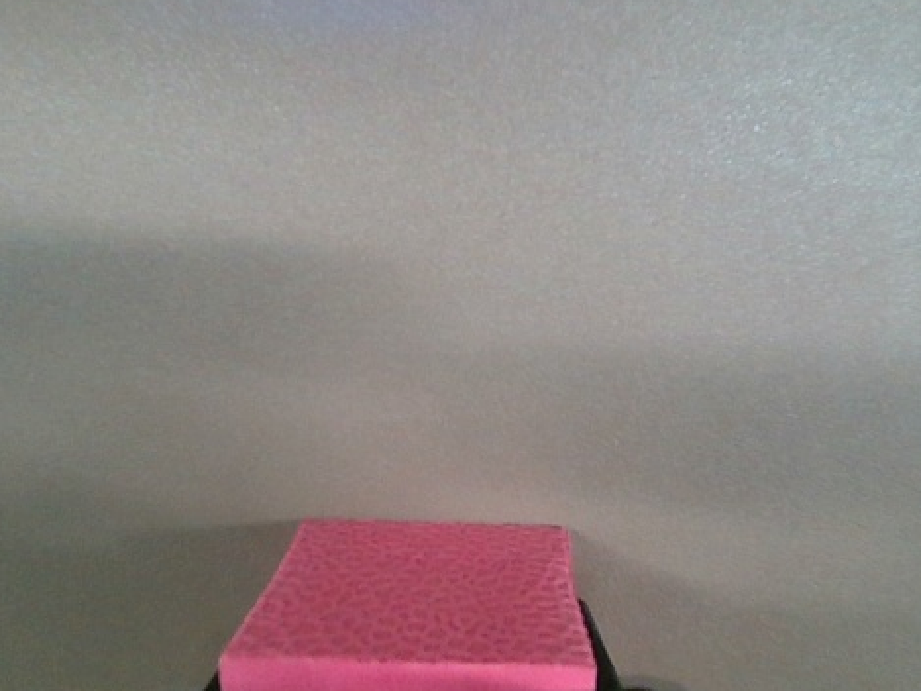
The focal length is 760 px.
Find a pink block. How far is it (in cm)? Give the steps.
Pixel: (407, 674)
Edges: (220, 672), (594, 672)
Apparent span = 594 - 220 = 374 px
True span ~ 5.5 cm
Distance from the camera = focal length * true span / apparent span = 760 * 5.5 / 374 = 11.2 cm
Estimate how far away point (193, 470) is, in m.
0.17
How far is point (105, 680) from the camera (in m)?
0.18
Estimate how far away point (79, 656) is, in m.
0.18
